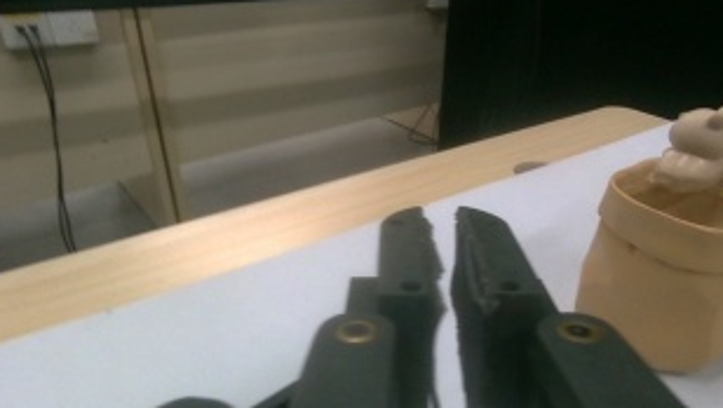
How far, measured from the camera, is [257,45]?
1371mm

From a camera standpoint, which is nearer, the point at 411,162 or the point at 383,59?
the point at 411,162

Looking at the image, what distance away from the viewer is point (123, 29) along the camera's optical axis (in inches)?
45.85

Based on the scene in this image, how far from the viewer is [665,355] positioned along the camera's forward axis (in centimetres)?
21.0

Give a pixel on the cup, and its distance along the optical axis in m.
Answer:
[686, 259], 0.187 m

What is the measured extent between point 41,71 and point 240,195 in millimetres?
688

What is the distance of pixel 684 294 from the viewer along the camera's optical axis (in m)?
0.194

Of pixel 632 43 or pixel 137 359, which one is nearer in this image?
pixel 137 359

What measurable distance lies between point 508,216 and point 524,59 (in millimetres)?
1166

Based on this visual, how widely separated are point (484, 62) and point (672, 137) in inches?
45.95

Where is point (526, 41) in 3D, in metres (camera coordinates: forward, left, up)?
(1.352, -0.444, 0.436)

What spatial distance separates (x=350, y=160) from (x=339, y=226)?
156.9 centimetres

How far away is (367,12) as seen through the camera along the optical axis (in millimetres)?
1508

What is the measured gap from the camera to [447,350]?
234 mm

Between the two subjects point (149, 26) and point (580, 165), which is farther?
point (149, 26)

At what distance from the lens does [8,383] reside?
21.7 centimetres

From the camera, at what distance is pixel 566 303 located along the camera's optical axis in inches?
10.27

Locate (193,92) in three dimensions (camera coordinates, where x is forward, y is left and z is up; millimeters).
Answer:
(1330, 425, 283)
